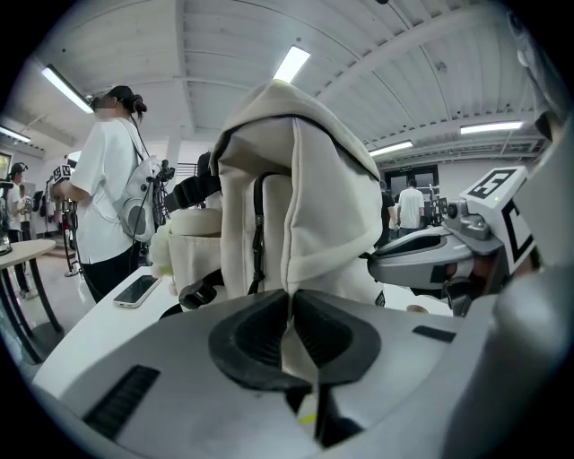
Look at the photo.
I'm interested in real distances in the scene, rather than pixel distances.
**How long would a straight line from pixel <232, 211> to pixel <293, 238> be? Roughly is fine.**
Looks like 70 millimetres.

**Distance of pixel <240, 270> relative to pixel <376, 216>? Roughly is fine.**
approx 194 millimetres

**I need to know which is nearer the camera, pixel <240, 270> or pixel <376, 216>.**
Going with pixel <240, 270>.

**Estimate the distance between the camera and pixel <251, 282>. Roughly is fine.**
Pixel <251, 282> sits about 119 millimetres away.

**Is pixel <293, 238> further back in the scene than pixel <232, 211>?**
No

